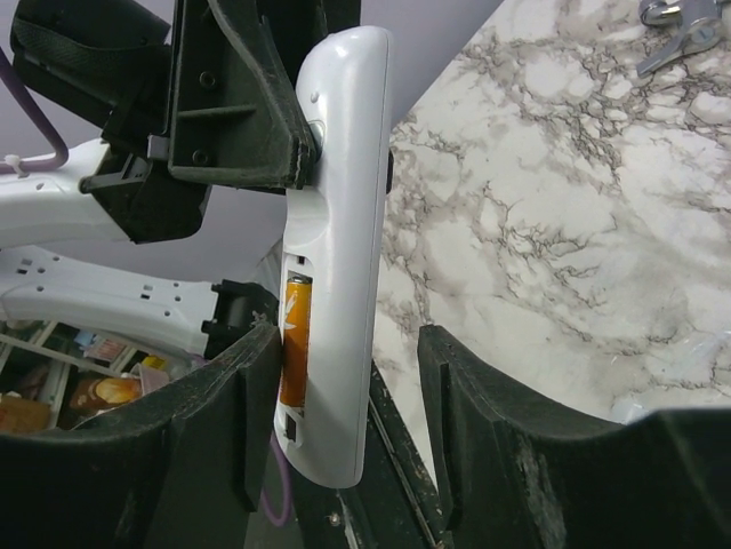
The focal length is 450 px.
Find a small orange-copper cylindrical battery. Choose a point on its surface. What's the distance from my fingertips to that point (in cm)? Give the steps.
Where the fingertips would meet: pixel (350, 336), depth ~ 14.9 cm
Small orange-copper cylindrical battery: pixel (298, 296), depth ~ 14.2 cm
Forward = object depth - fingertip depth = 14.2 - 14.9 = -0.7 cm
Right of the fingertips ~ -1.6 cm
Down from the fingertips ~ -1.3 cm
Straight-line distance = sqrt(forward**2 + right**2 + down**2) = sqrt((-0.7)**2 + (-1.6)**2 + (-1.3)**2) = 2.2 cm
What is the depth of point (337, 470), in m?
0.141
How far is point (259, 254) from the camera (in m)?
0.779
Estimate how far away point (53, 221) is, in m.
0.315
